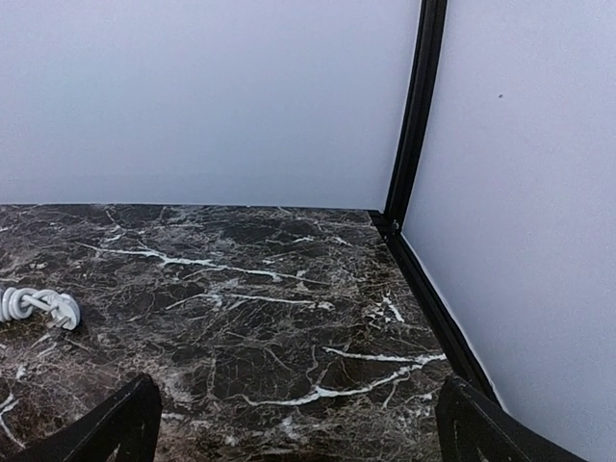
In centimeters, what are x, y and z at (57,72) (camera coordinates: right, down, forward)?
(-37.9, -24.9, 38.0)

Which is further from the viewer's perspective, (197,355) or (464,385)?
(197,355)

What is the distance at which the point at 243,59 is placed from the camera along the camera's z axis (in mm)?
420

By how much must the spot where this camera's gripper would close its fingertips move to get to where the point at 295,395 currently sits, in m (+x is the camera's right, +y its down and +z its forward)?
(-0.003, 0.075, 0.142)

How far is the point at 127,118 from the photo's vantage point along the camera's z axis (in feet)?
1.439

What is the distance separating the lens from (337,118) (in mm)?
481

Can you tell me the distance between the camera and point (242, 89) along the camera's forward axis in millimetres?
443

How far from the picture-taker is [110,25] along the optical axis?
1.189 feet

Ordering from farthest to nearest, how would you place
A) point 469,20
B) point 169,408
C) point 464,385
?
point 469,20 > point 169,408 > point 464,385

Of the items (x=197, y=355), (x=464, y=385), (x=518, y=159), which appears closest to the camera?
(x=464, y=385)

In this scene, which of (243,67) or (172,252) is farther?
(243,67)

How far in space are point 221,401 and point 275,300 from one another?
126 mm

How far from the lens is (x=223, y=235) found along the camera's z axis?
0.423 m

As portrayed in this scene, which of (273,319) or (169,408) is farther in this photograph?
(273,319)

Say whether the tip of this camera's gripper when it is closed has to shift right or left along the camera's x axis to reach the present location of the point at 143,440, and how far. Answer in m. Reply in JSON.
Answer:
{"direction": "left", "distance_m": 0.048}

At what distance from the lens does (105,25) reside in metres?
0.361

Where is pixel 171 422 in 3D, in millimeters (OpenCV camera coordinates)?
(-93, 138, 201)

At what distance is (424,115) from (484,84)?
0.143m

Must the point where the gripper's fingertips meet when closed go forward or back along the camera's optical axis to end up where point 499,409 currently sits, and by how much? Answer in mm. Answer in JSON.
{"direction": "back", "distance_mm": 26}

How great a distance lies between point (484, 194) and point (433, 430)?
0.259 meters

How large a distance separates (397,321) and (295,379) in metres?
0.125

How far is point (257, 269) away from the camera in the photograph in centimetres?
37.0

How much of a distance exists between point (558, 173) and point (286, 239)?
32.4cm

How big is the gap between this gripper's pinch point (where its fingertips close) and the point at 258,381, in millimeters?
167

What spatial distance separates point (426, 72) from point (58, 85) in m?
0.574

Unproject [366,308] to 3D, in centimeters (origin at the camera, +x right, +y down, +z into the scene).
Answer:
(6.9, 7.9, 32.8)

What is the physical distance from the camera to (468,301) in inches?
14.09
